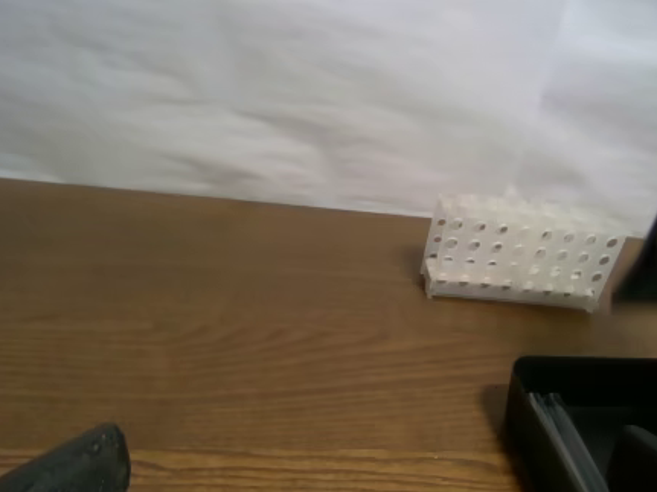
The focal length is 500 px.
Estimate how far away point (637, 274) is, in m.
0.32
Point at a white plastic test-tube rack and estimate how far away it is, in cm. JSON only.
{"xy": [515, 250], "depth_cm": 48.7}
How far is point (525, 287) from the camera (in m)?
0.51
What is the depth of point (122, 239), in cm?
50.6
